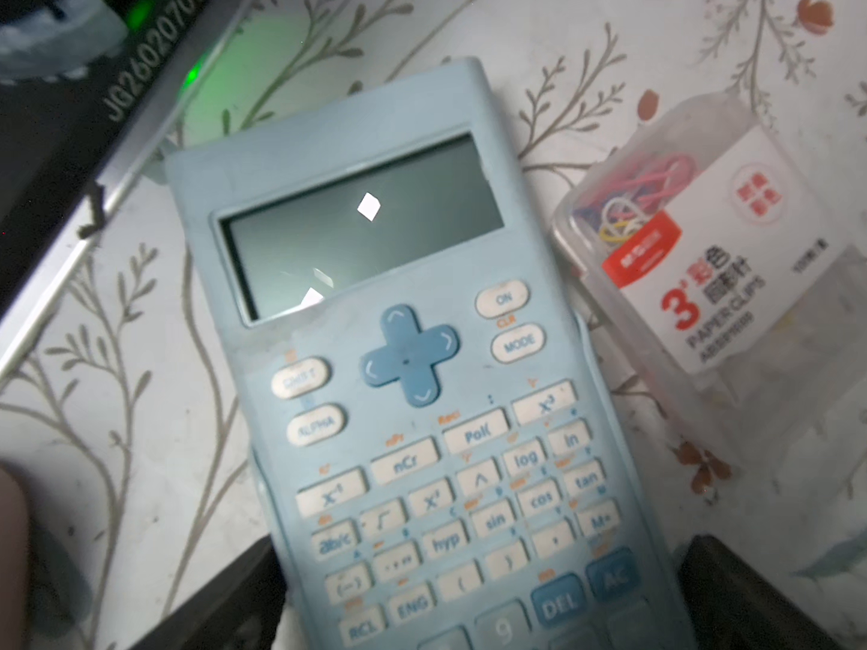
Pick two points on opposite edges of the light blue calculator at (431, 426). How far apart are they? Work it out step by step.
Real span: about 7.6 cm
Edges: (259, 485), (598, 371)
Span in pixels = sqrt((598 - 259)^2 + (485 - 371)^2) = 358 px
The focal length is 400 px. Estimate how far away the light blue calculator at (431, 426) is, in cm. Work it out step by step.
Distance from the camera = focal length * real span / span in pixels = 400 * 7.6 / 358 = 8.5 cm
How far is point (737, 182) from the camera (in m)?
0.088
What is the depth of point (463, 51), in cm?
11.3
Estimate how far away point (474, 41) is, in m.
0.113
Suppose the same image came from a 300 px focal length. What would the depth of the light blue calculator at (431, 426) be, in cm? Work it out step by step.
Distance from the camera = focal length * real span / span in pixels = 300 * 7.6 / 358 = 6.4 cm
